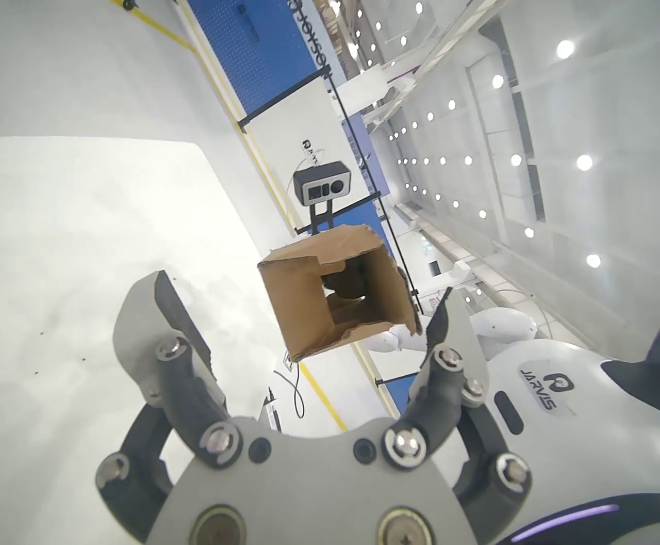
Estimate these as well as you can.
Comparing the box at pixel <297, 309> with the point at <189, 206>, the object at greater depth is the point at <189, 206>.
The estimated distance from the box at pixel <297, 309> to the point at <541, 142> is 568.1 centimeters.
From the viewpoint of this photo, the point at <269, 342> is 65.9 centimeters away.
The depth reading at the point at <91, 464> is 23.4 centimeters.
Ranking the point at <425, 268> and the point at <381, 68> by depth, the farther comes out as the point at <425, 268>.
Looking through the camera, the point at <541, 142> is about 380.5 centimeters away.
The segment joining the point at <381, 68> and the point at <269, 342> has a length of 652.3 centimeters.
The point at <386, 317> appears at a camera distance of 19.2 centimeters.
